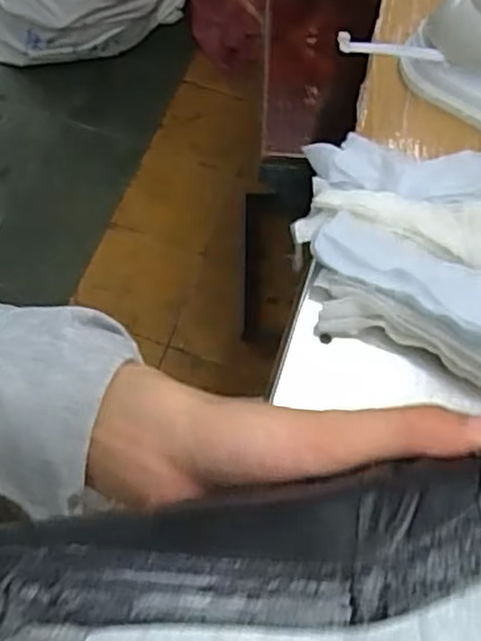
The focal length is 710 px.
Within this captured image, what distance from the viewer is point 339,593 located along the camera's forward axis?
0.212 meters

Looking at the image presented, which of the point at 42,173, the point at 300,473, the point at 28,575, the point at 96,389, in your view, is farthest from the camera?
the point at 42,173

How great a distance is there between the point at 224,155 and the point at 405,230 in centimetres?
107.7

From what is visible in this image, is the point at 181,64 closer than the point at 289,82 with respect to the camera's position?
No

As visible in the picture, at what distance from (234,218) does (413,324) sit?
3.267 ft

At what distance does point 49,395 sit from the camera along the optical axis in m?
0.294

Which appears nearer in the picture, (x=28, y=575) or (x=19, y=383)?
(x=28, y=575)

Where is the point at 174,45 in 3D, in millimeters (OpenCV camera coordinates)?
(-156, -656, 1606)

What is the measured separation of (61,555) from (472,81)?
476mm

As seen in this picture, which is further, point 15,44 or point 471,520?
point 15,44

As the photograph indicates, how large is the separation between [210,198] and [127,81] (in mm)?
355

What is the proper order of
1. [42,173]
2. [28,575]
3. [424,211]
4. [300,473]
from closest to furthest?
[28,575]
[300,473]
[424,211]
[42,173]

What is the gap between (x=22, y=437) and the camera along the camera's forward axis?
0.974 feet

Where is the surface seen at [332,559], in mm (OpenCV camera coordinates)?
(26, 66, 216)

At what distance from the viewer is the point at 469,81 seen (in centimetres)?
54.1

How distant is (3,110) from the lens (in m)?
1.504

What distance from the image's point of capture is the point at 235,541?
222 millimetres

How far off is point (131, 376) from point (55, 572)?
96 mm

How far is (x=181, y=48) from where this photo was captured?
1.607 metres

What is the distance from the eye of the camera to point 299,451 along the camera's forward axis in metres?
0.257

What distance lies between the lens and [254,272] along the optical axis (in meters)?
1.374

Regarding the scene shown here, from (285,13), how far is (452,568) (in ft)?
2.773

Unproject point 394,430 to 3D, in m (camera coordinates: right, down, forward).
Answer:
(0.051, 0.036, 0.251)
